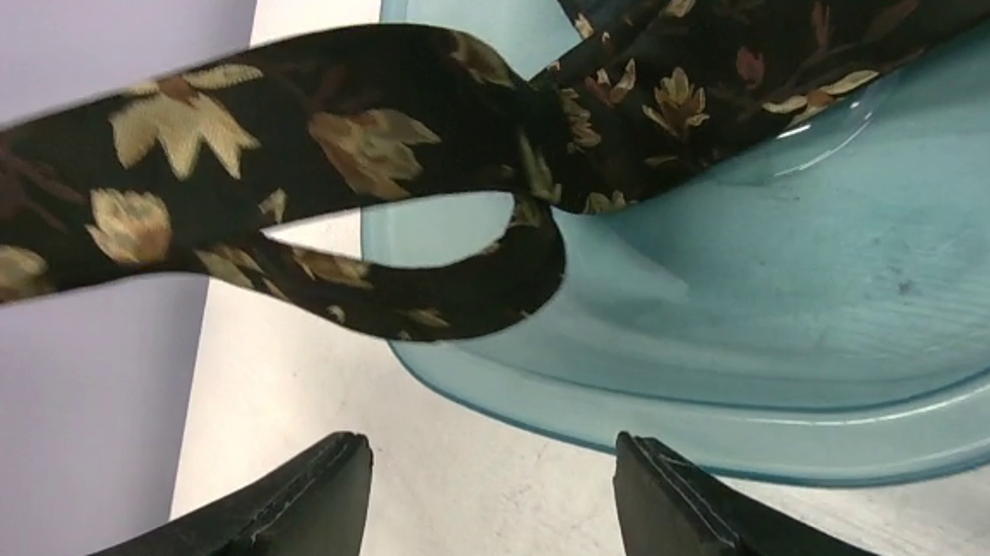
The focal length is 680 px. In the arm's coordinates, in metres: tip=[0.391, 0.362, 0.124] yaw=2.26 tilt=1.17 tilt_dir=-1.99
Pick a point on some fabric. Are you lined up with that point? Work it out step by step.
Fabric: at (759, 24)
Going straight down, the gripper lands at: (590, 415)
Gap right in the picture ≈ 0.031 m
Gap up in the picture ≈ 0.112 m
Picture right, in the arm's axes = (cos(yaw), sin(yaw)) = (cos(2.26), sin(2.26)) = (-0.636, 0.772)
Picture up, in the arm's axes = (-sin(yaw), cos(yaw)) = (-0.772, -0.636)
Move = gap right × picture right + gap up × picture up = 0.031 × (-0.636, 0.772) + 0.112 × (-0.772, -0.636) = (-0.106, -0.047) m
Target = tip + move = (0.391, 0.362) + (-0.106, -0.047) = (0.285, 0.315) m
Length of the move = √((-0.106)² + (-0.047)²) = 0.116 m
Lined up (within 0.02 m)? 0.116 ≥ 0.02, so no
